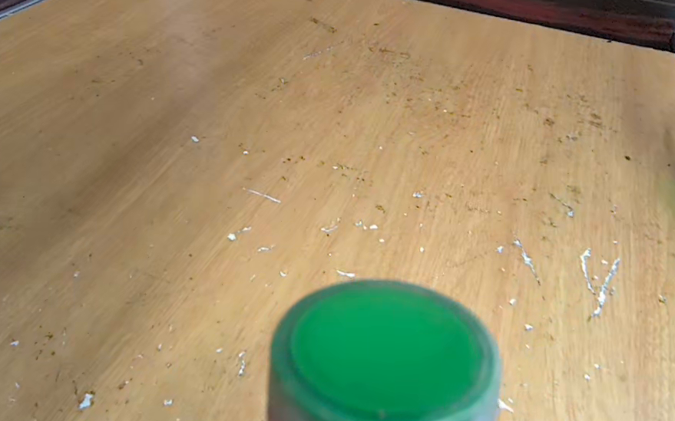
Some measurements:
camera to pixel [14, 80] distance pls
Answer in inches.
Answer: 18.3 inches
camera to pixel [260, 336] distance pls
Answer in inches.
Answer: 11.5 inches
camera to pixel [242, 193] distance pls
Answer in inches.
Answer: 14.6 inches
